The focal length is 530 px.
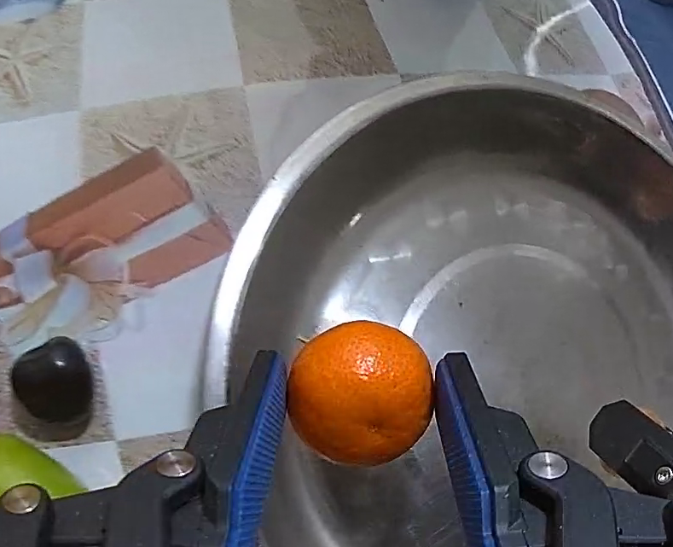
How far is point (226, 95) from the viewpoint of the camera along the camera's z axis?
190mm

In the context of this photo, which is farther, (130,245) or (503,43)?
(503,43)

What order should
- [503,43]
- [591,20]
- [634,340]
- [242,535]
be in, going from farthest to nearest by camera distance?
[591,20]
[503,43]
[634,340]
[242,535]

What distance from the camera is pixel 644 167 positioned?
7.64 inches

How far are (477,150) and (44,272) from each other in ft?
0.541

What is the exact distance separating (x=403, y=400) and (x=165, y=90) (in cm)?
14.6

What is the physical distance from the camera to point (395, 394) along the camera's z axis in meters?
0.113

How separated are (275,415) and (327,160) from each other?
0.267 feet

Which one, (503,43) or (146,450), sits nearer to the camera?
(146,450)

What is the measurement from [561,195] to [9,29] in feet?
0.827

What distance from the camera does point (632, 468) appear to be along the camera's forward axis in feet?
0.398

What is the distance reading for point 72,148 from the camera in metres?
0.171

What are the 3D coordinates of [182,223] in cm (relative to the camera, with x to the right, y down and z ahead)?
(-5.2, -1.7, 17.3)

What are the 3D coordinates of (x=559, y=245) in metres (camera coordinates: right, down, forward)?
(0.092, -0.010, 0.202)

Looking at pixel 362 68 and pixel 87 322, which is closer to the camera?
pixel 87 322

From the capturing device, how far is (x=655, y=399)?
19.0 cm

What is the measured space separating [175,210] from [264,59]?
0.074 metres

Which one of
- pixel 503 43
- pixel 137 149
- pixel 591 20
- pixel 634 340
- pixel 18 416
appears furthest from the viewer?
pixel 591 20

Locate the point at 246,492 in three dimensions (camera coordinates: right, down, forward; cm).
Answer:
(-1.5, 3.6, 7.9)

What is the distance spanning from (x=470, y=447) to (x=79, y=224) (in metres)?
0.144

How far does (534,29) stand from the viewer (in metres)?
0.241

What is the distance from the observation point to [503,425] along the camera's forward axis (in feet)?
0.298

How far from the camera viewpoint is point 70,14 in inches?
7.34
